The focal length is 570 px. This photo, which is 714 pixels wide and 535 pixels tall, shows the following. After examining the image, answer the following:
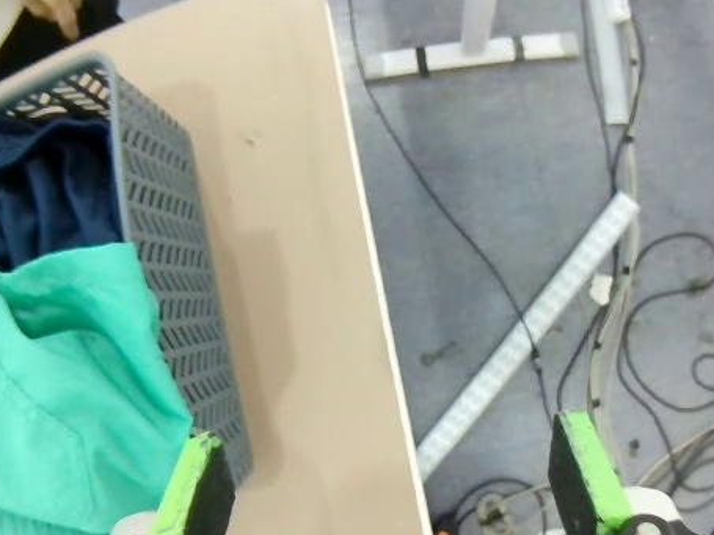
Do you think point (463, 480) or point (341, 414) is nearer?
point (341, 414)

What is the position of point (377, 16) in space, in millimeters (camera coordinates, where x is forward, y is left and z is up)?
(1314, -40, 616)

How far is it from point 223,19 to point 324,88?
0.358 feet

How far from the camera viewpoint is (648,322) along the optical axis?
1.198 meters

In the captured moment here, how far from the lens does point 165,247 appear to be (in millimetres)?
335

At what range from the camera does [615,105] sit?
48.15 inches

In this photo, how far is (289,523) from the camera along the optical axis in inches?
15.69

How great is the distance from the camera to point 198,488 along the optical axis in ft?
0.375

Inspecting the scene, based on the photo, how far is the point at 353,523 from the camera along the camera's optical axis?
1.282ft

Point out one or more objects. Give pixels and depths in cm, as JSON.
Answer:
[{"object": "navy bottoms", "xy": [19, 192], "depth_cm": 29.9}]

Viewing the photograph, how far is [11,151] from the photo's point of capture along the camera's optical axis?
0.294 meters

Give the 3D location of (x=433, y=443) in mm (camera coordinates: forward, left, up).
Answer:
(1223, -168, -390)

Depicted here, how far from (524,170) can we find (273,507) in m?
1.036

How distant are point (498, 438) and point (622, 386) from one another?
12.40 inches

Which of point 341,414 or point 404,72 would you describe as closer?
point 341,414

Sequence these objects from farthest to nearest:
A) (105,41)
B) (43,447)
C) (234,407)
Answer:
(105,41) → (234,407) → (43,447)

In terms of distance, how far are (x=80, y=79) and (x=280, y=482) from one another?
312mm

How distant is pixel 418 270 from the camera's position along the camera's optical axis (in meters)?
1.273
